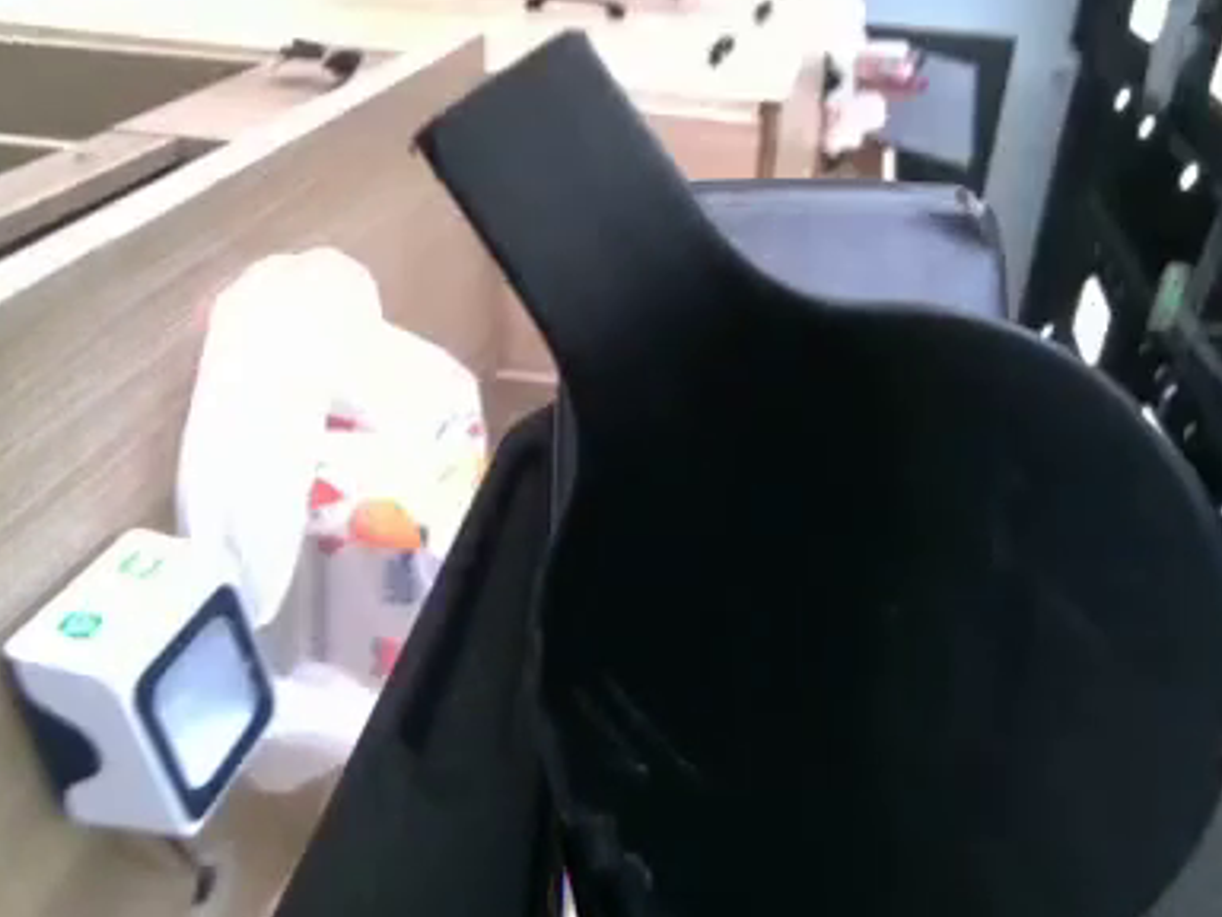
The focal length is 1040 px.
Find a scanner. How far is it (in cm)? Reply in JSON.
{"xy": [141, 689], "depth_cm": 44.3}
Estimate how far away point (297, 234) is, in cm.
61.7
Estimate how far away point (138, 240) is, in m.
0.47
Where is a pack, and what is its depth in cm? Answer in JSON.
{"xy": [383, 472], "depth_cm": 58.4}
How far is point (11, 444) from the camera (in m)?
0.42
